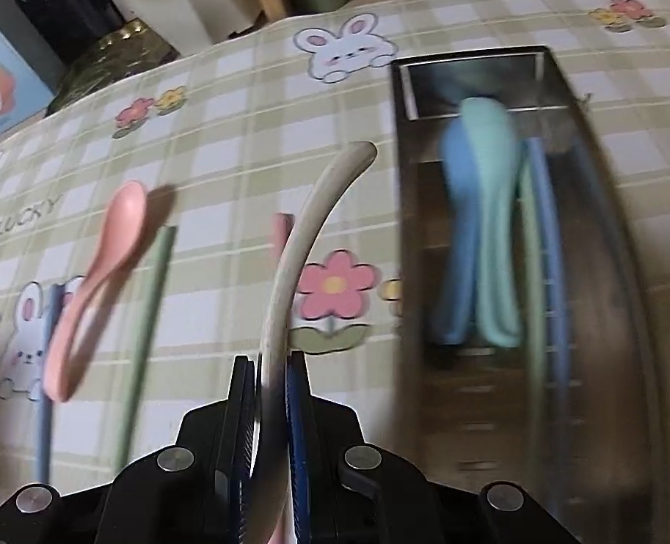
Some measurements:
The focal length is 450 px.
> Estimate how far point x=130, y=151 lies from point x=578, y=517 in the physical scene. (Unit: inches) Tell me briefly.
The distance is about 15.1 in.
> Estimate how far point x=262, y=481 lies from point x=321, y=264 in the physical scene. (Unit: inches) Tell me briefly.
The distance is about 5.5 in.
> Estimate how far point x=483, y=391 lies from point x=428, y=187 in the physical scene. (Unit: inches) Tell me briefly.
The distance is about 4.2 in.
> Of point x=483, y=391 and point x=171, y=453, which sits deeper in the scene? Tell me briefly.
Point x=483, y=391.
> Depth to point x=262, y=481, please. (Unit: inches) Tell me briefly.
The depth is 4.0 in.
